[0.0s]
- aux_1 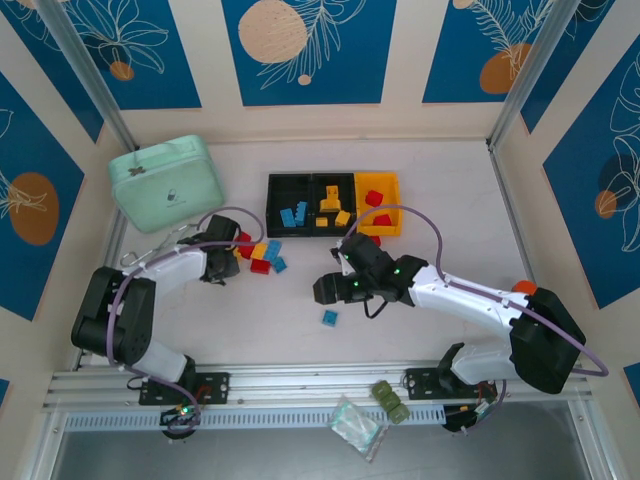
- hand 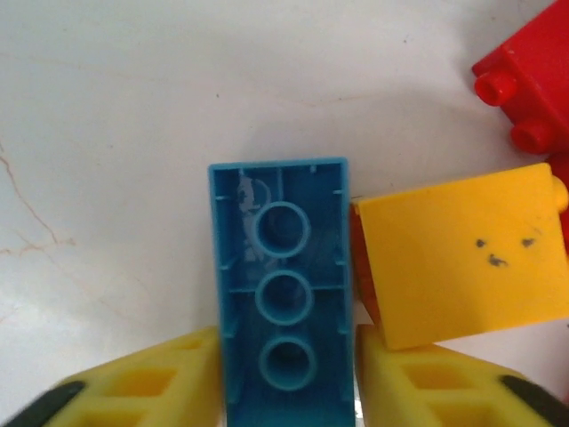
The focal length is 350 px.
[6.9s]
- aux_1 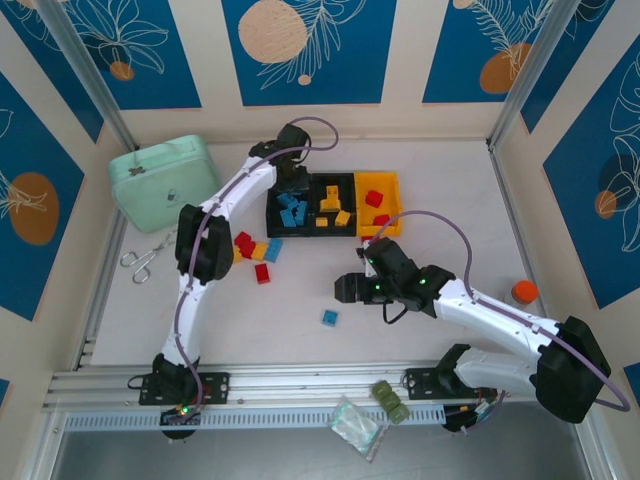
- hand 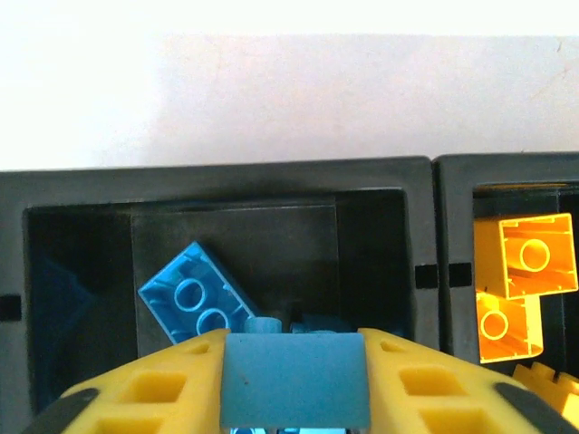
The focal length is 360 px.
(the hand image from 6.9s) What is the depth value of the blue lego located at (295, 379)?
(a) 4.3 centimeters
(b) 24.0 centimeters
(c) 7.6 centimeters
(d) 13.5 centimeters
(c) 7.6 centimeters
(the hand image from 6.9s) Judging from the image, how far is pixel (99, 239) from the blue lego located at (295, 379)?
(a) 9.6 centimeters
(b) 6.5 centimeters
(a) 9.6 centimeters
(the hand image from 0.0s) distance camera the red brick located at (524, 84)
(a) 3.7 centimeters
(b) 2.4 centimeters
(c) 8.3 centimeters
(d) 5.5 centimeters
(c) 8.3 centimeters
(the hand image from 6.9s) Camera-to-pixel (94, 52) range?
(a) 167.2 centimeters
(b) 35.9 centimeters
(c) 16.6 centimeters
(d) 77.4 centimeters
(c) 16.6 centimeters
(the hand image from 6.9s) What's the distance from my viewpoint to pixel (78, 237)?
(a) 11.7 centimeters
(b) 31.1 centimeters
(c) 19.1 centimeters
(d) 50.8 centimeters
(a) 11.7 centimeters
